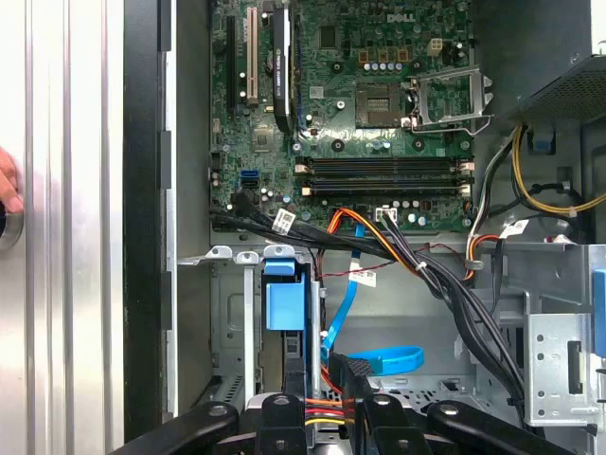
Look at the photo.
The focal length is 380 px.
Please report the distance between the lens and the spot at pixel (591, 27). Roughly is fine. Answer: 210 millimeters
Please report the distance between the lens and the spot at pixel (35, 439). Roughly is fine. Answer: 378 millimeters
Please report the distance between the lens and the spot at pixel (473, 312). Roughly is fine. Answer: 271 millimeters
